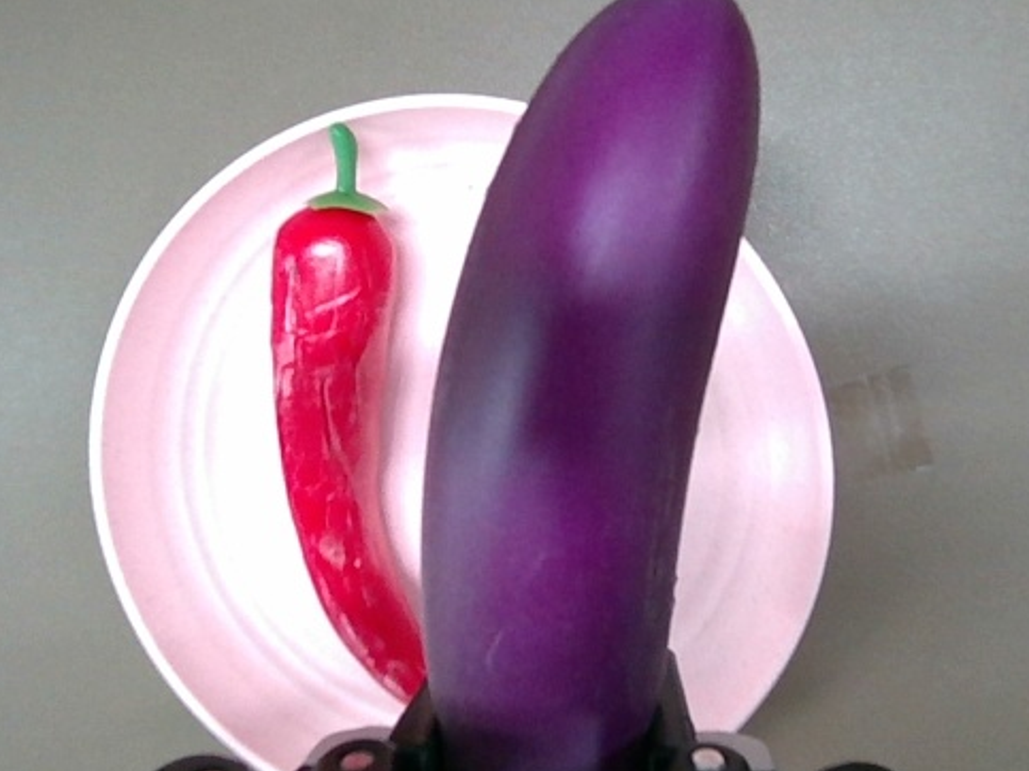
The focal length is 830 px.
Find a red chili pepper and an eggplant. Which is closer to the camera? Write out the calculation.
Red chili pepper: at (333, 437), depth ≈ 21.8 cm
Eggplant: at (578, 437), depth ≈ 9.6 cm
Comparison: 9.6 < 21.8
Closer: eggplant
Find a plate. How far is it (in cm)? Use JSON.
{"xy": [173, 458], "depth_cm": 23.4}
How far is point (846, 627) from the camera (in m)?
0.23
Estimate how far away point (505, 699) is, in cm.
10.7
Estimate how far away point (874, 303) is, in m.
0.22
